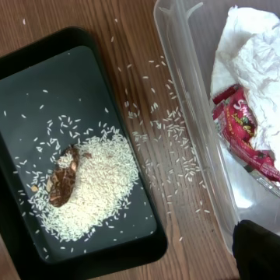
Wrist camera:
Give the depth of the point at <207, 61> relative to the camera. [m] 0.284 m from the camera.
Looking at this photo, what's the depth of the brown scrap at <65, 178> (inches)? It's roughly 11.3 in from the lens.
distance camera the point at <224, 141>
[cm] Its depth is about 26.9 cm.
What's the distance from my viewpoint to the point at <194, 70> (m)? Looks like 0.282 m.
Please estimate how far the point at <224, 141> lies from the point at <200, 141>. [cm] Roughly 3.9 cm.
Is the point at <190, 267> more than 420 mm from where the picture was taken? Nope
